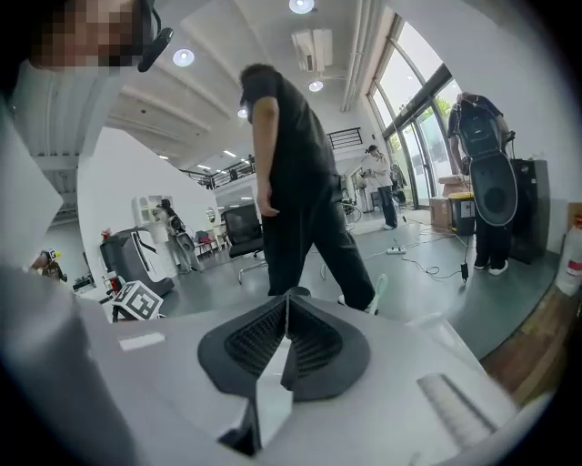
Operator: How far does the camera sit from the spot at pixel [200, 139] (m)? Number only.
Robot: 5.83
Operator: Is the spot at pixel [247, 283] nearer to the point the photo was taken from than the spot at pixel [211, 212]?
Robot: Yes
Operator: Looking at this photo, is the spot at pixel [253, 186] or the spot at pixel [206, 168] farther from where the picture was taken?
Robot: spot at pixel [206, 168]
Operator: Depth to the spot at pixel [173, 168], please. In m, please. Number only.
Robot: 3.01
